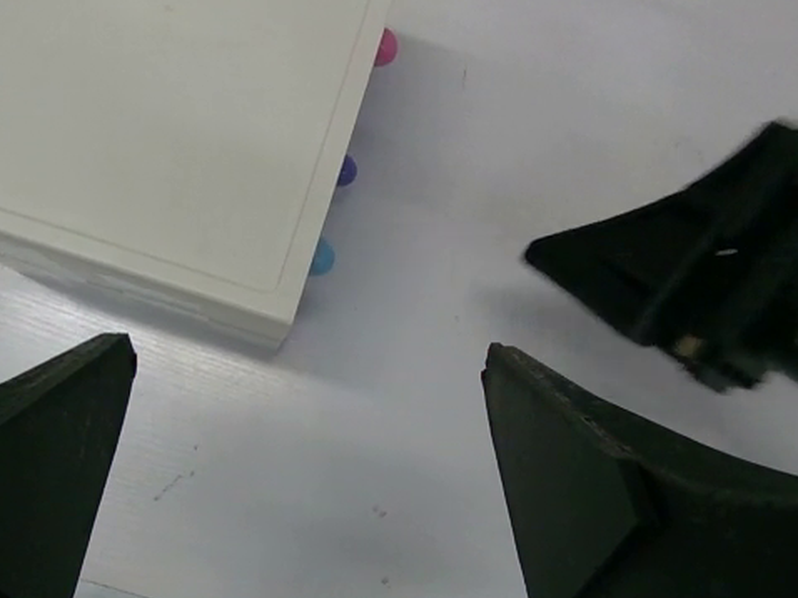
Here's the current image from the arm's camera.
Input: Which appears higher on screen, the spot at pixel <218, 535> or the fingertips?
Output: the fingertips
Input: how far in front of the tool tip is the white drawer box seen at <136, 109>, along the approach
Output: 13.7 centimeters
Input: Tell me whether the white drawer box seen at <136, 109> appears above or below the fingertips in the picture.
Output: above
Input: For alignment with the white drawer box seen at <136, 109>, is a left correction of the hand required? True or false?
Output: true
